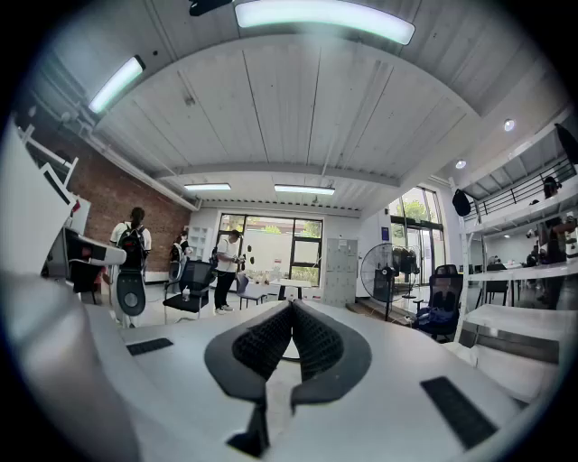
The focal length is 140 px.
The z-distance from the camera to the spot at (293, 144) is 111.0 in.
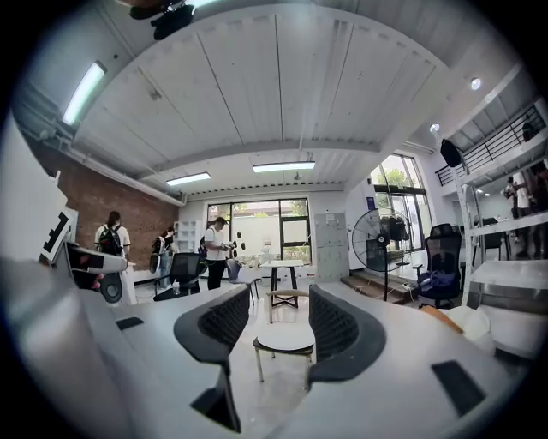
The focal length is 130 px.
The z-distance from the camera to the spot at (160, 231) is 183.6 in.
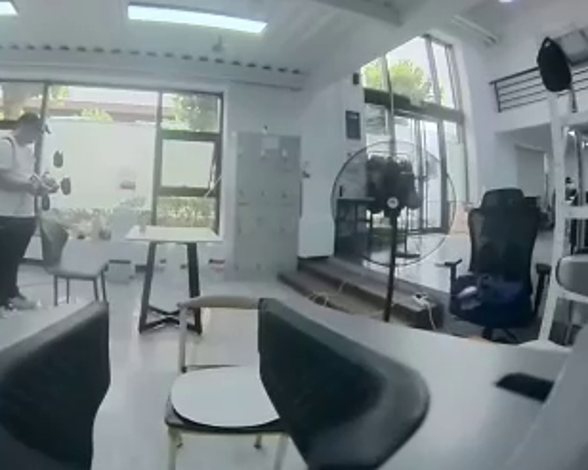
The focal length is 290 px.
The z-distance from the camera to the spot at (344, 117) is 269.3 in.
